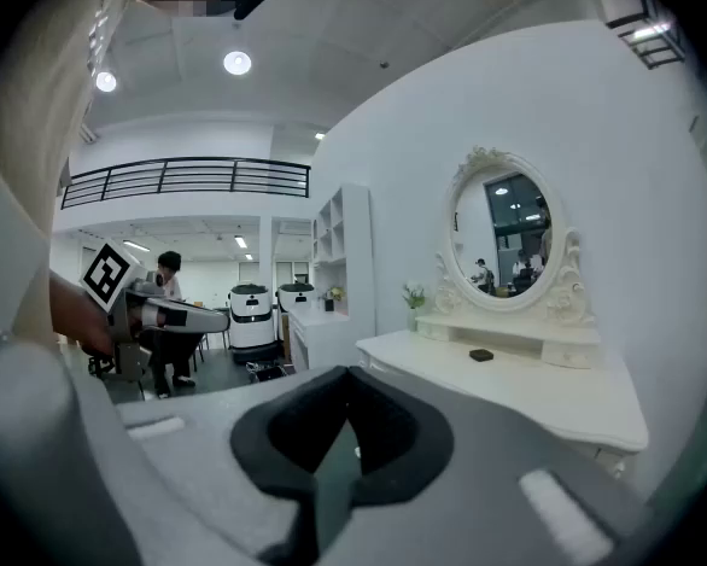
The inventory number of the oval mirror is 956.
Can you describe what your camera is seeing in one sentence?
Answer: A wide-angle view past a gripper shows a bright, high-ceilinged room with furniture along a wall, a person in the background and some machines behind.
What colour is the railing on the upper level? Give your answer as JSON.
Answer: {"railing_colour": "black"}
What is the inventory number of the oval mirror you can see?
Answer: The oval mirror's inventory number is 956.
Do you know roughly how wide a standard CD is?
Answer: About 12 cm across
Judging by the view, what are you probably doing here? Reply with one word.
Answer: Manipulation
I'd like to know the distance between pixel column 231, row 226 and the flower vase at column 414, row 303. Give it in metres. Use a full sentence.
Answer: The segment joining pixel column 231, row 226 and the flower vase at column 414, row 303 has a length of 4.573 m.
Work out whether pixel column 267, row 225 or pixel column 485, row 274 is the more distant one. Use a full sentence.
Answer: Between pixel column 267, row 225 and pixel column 485, row 274, the one lying at greater depth is pixel column 267, row 225.
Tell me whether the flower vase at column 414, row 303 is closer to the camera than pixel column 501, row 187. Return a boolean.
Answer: False
